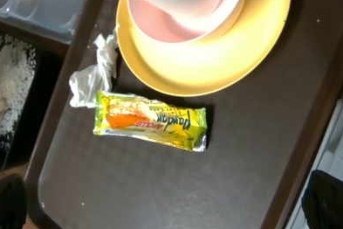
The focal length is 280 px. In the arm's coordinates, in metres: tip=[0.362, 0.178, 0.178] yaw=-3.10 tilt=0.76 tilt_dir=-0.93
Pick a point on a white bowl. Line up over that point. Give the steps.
White bowl: at (222, 4)
Where the gripper would land: (257, 165)
Error right in the image ≈ -0.017 m
Error up in the image ≈ 0.141 m
Image right, in the arm's axes = (cos(yaw), sin(yaw)) = (cos(-3.10), sin(-3.10)) = (-0.999, -0.042)
Image up, in the arm's axes = (-sin(yaw), cos(yaw)) = (0.042, -0.999)
Move = error right · image right + error up · image up = -0.017 · (-0.999, -0.042) + 0.141 · (0.042, -0.999) = (0.023, -0.140) m
New position = tip + move = (0.362, 0.178) + (0.023, -0.140) = (0.385, 0.038) m
Distance to move = √(0.023² + (-0.140)²) = 0.142 m
Lined up before the move (within 0.02 m)? 0.142 ≥ 0.02, so no
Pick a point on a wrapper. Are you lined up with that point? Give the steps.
Wrapper: at (150, 120)
Where the gripper would land: (257, 165)
Error right in the image ≈ -0.107 m
Error up in the image ≈ 0.042 m
Image right, in the arm's axes = (cos(yaw), sin(yaw)) = (cos(-3.10), sin(-3.10)) = (-0.999, -0.042)
Image up, in the arm's axes = (-sin(yaw), cos(yaw)) = (0.042, -0.999)
Move = error right · image right + error up · image up = -0.107 · (-0.999, -0.042) + 0.042 · (0.042, -0.999) = (0.109, -0.037) m
New position = tip + move = (0.362, 0.178) + (0.109, -0.037) = (0.471, 0.141) m
Distance to move = √(0.109² + (-0.037)²) = 0.115 m
Lined up (within 0.02 m)? 0.115 ≥ 0.02, so no
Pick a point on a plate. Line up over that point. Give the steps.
Plate: at (259, 35)
Where the gripper would land: (257, 165)
Error right in the image ≈ 0.009 m
Error up in the image ≈ 0.119 m
Image right, in the arm's axes = (cos(yaw), sin(yaw)) = (cos(-3.10), sin(-3.10)) = (-0.999, -0.042)
Image up, in the arm's axes = (-sin(yaw), cos(yaw)) = (0.042, -0.999)
Move = error right · image right + error up · image up = 0.009 · (-0.999, -0.042) + 0.119 · (0.042, -0.999) = (-0.004, -0.119) m
New position = tip + move = (0.362, 0.178) + (-0.004, -0.119) = (0.358, 0.059) m
Distance to move = √((-0.004)² + (-0.119)²) = 0.119 m
Lined up before the move (within 0.02 m)? 0.119 ≥ 0.02, so no
